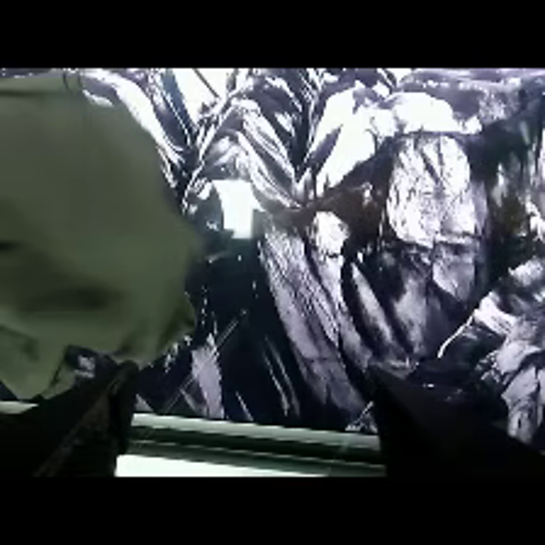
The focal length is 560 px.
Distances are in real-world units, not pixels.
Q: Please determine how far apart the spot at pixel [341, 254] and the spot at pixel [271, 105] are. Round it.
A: 0.12 metres
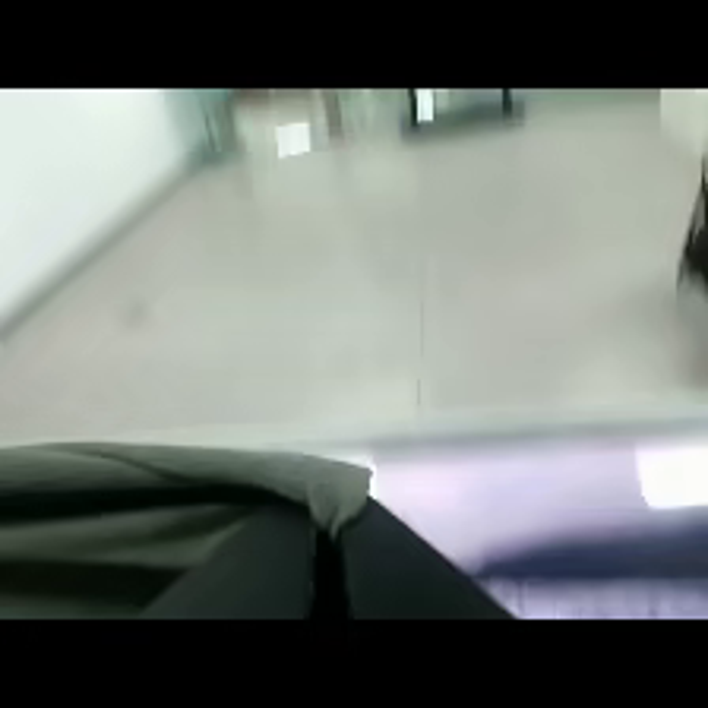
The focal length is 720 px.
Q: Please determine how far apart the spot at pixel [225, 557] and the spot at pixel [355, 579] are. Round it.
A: 0.02 metres
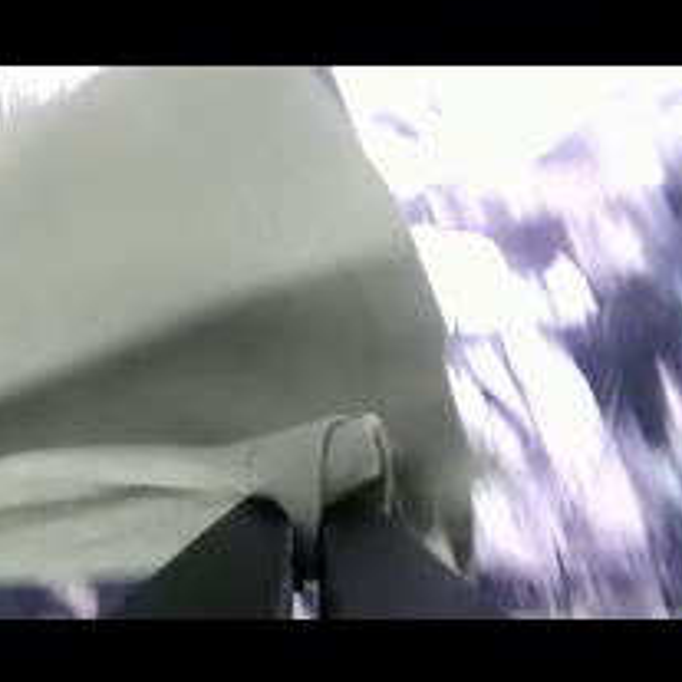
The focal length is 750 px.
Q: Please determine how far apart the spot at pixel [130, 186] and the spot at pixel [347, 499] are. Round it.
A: 0.14 metres
